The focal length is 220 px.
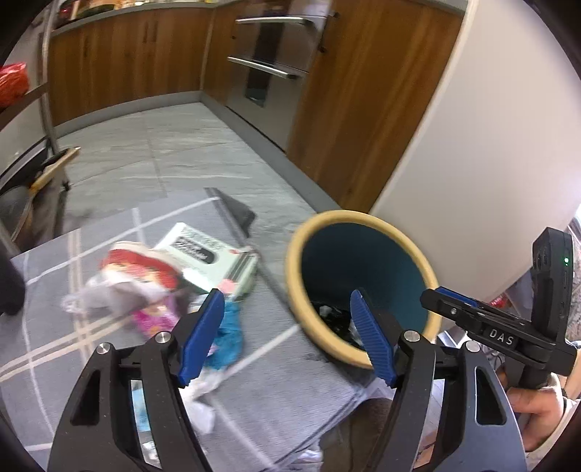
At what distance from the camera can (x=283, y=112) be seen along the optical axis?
0.71 meters

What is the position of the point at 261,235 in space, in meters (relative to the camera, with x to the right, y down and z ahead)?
(-0.075, -0.008, 0.643)

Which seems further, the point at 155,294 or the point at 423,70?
the point at 423,70

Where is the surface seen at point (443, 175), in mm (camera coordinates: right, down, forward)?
(258, -105, 293)

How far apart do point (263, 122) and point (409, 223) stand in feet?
2.31

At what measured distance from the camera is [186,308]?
8.57 inches

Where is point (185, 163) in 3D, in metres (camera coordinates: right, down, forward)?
(-0.408, -0.301, 0.791)

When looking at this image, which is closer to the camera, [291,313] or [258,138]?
[291,313]

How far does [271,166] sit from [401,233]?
653mm

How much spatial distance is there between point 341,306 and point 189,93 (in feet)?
5.25

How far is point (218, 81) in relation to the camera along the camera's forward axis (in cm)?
101.4

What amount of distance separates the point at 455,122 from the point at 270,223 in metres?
0.56

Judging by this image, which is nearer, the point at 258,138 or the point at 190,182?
the point at 190,182

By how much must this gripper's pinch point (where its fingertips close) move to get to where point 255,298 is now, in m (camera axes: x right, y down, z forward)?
(-0.038, 0.038, 0.132)

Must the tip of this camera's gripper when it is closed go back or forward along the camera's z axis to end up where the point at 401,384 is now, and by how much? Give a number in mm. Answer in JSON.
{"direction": "back", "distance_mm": 74}

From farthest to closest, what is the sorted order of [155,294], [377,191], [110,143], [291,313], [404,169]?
1. [110,143]
2. [377,191]
3. [404,169]
4. [291,313]
5. [155,294]

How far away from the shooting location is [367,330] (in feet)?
0.29

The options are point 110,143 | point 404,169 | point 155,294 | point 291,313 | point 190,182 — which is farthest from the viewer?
point 110,143

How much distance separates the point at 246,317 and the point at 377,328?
0.19m

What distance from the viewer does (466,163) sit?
252 mm

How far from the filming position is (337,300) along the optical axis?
509 millimetres

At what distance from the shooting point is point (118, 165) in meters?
0.70

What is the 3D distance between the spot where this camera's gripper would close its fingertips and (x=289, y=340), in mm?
134

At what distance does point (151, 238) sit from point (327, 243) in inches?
11.11

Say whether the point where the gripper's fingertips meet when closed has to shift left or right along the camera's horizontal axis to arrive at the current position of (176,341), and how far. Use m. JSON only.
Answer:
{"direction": "left", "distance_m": 0.041}

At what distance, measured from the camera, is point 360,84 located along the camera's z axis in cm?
44.1

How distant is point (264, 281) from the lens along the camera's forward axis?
28.1 centimetres
